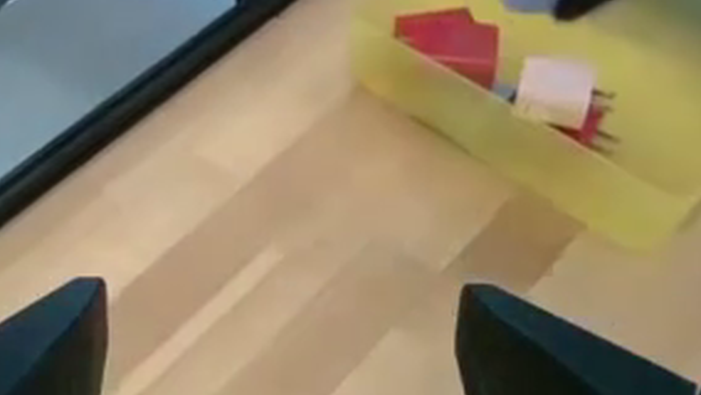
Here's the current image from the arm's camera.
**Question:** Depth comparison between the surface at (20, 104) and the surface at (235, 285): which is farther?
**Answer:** The surface at (20, 104).

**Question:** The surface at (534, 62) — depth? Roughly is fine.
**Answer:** 22 inches.

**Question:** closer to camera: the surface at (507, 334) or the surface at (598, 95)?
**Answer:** The surface at (507, 334).

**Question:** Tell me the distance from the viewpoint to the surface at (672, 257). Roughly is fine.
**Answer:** 21 inches.

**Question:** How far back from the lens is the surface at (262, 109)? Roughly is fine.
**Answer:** 23 inches.

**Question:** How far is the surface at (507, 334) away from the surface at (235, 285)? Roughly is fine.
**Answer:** 16 inches.

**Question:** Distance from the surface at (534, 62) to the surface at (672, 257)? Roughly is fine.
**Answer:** 6 inches.

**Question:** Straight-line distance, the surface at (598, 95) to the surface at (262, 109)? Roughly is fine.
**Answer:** 9 inches.

